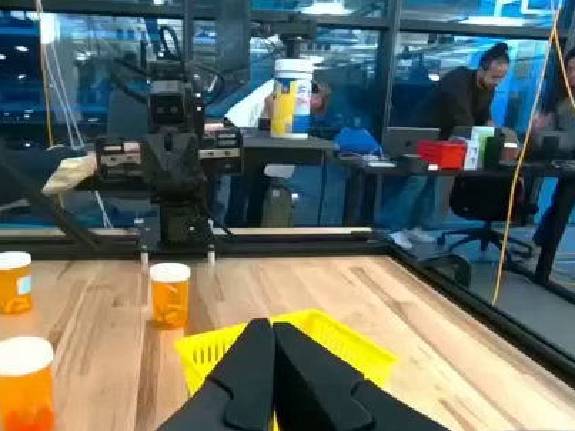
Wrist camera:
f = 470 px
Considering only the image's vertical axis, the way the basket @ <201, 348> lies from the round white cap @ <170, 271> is down.
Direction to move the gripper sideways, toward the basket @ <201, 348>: left.
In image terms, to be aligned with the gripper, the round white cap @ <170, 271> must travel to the right.
